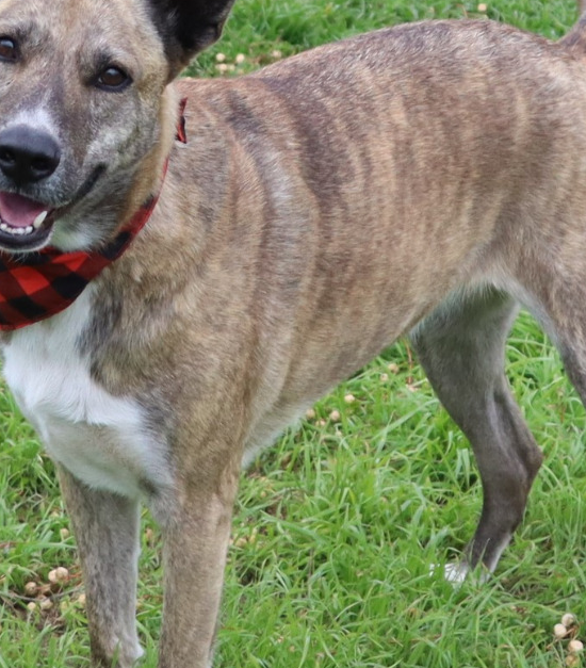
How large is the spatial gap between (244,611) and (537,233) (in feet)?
4.60

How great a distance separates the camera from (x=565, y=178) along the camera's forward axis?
3.48 meters

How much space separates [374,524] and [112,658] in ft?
3.34

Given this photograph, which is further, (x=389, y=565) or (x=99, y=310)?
(x=389, y=565)

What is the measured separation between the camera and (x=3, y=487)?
3.90 meters

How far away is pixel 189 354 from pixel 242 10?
396 cm

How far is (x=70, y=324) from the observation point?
2.81 meters

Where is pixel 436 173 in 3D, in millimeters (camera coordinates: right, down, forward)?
(405, -455, 3404)

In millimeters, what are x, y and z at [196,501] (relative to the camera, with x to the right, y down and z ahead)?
(-232, 402, 2910)

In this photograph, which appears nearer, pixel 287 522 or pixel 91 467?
pixel 91 467

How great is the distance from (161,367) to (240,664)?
102cm

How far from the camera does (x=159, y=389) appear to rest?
2785mm

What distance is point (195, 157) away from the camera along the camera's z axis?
2.99 meters

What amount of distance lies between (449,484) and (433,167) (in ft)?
4.40

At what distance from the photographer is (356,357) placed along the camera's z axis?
11.5 ft

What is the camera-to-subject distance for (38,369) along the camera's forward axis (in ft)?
9.27

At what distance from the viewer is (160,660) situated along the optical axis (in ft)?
9.97

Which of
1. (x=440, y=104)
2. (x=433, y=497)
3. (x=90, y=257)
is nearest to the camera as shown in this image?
(x=90, y=257)

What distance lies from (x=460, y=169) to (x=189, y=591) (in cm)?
140

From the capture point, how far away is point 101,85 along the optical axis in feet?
9.00

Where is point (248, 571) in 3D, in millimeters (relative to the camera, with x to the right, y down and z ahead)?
(-140, 749, 3824)

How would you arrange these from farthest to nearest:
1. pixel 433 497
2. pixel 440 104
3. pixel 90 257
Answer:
pixel 433 497 → pixel 440 104 → pixel 90 257

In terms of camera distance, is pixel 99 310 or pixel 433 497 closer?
pixel 99 310
